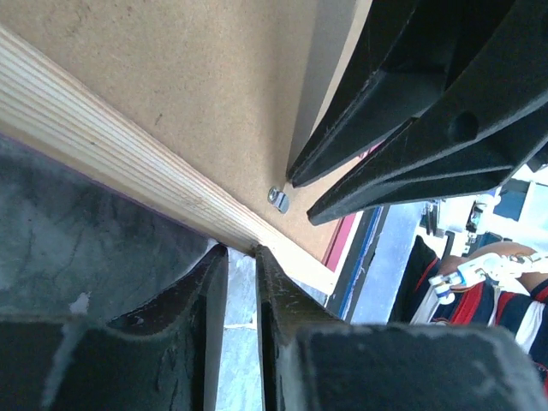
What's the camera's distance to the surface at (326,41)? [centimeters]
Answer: 16.9 centimeters.
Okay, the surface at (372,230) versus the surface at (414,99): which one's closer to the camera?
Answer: The surface at (414,99).
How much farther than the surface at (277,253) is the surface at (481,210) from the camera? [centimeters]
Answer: 87.9 centimeters.
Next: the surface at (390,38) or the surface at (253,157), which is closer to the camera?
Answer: The surface at (390,38).
